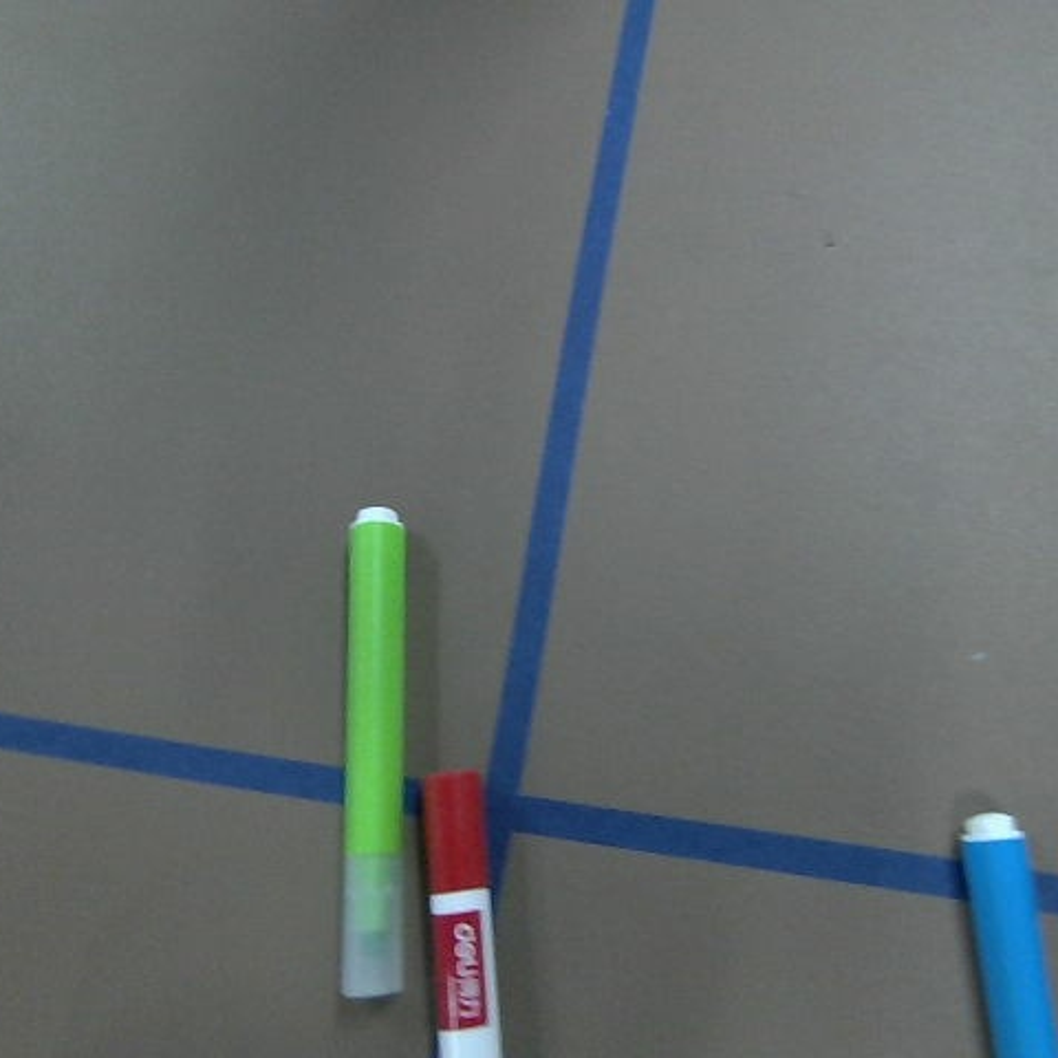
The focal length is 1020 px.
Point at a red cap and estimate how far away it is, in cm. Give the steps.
Pixel: (452, 799)
Edges: (451, 772), (459, 888)
Size in the image = √((459 - 451)² + (888 - 772)²) = 116 px
Actual size ≈ 3.0 cm
Distance from the camera = focal length × actual size / size in the image = 1020 × 3.0 / 116 = 26.4 cm
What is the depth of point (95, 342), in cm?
33.4
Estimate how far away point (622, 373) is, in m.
0.317
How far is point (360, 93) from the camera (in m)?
0.356
